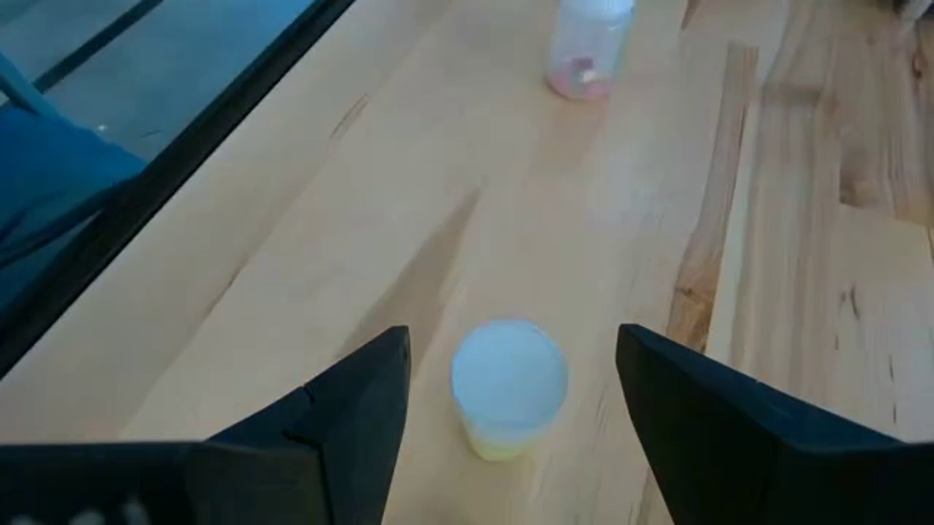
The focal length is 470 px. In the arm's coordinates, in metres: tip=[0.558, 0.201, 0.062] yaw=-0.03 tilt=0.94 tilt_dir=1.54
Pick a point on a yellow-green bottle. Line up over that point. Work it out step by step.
Yellow-green bottle: pixel (507, 388)
Where the gripper would land: (522, 343)
Error right in the image ≈ -0.004 m
Error up in the image ≈ -0.009 m
Image right, in the arm's axes = (cos(yaw), sin(yaw)) = (cos(-0.03), sin(-0.03)) = (1.000, -0.030)
Image up, in the arm's axes = (-sin(yaw), cos(yaw)) = (0.030, 1.000)
Move = error right · image right + error up · image up = -0.004 · (1.000, -0.030) + (-0.009) · (0.030, 1.000) = (-0.004, -0.009) m
Goal = tip + move = (0.558, 0.201) + (-0.004, -0.009) = (0.554, 0.192) m
Length of the move = √((-0.004)² + (-0.009)²) = 0.010 m
Lined up before the move (within 0.02 m)? 0.010 < 0.02, so yes
